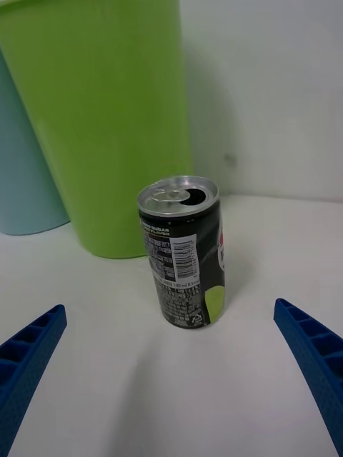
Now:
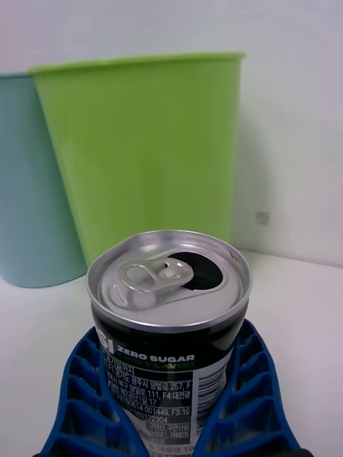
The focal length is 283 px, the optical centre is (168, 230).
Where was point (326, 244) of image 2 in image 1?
[289, 180]
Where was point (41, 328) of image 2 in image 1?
[31, 263]
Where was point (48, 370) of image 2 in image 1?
[36, 290]
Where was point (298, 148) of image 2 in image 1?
[254, 87]
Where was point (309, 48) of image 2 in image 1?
out of view
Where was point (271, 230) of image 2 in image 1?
[239, 172]
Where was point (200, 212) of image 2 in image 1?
[153, 141]
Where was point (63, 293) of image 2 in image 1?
[52, 237]
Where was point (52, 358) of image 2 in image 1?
[40, 282]
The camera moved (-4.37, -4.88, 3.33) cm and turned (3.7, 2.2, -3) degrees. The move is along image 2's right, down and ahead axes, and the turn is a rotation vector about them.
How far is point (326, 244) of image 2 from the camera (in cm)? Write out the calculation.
Match in image 1: (289, 180)
Lens distortion: small
With the camera's turn undone = (289, 180) rotated by (-3.7, -2.2, 3) degrees = (277, 205)
Shift in x = 277 - 326 = -49 px
Pixels from centre = 277 - 168 = 109 px
Depth = (focal length * move right - pixels from centre * move ahead) / shift = (283 * (-4.37) - 109 * 3.33) / (-49) = (-1236.71 - 362.97) / (-49) = -1599.68 / (-49) = 32.6 cm
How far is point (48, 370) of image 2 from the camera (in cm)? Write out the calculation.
Match in image 1: (36, 290)
Lens distortion: small
With the camera's turn undone = (36, 290) rotated by (-3.7, -2.2, 3) degrees = (17, 303)
Shift in y = 303 - 370 = -67 px
Pixels from centre = 303 - 230 = 73 px
Depth = (focal length * move down - pixels from centre * move ahead) / shift = (283 * (-4.88) - 73 * 3.33) / (-67) = (-1381.04 - 243.09) / (-67) = -1624.13 / (-67) = 24.2 cm
